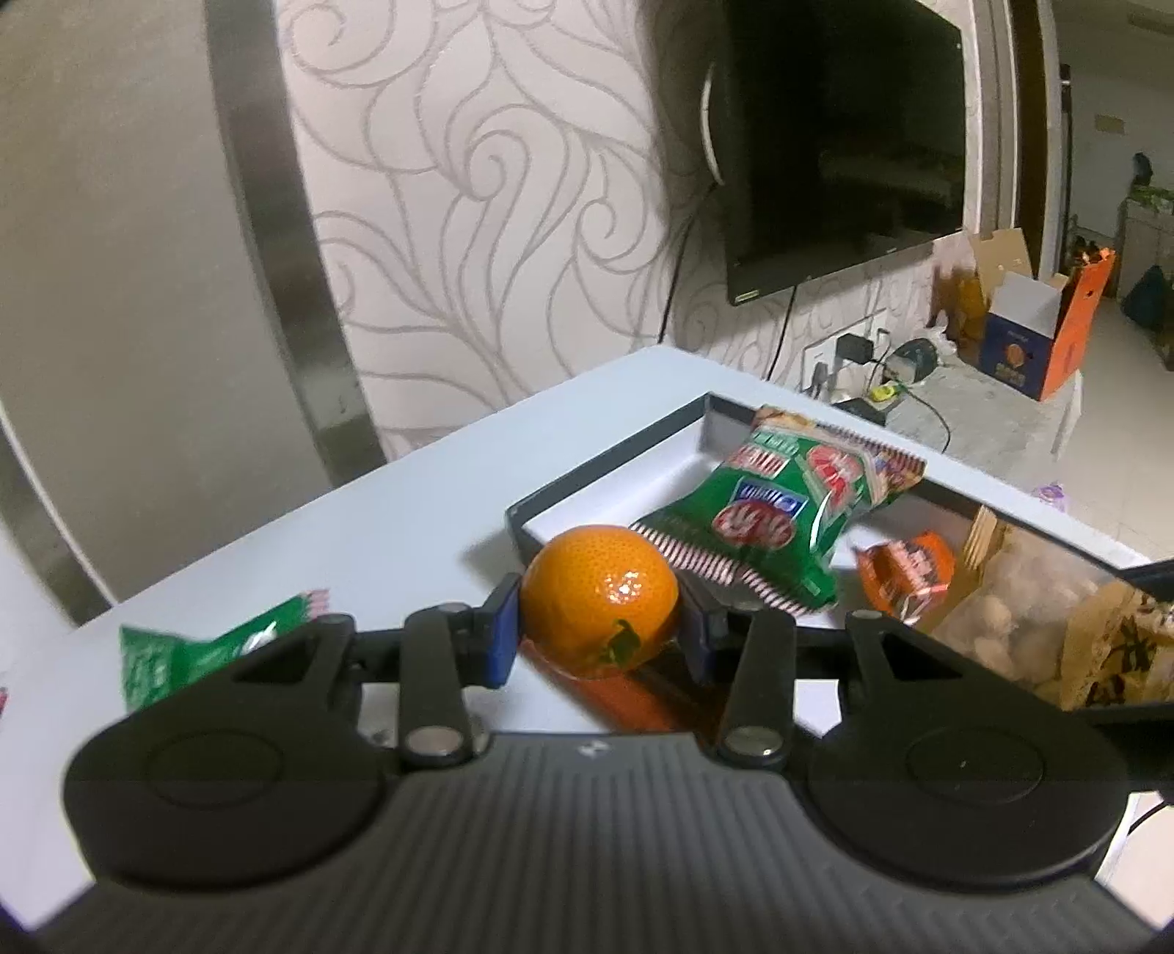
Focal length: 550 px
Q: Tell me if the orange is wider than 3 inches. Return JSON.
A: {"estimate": false}
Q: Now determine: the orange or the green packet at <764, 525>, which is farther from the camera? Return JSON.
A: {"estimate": "green packet"}
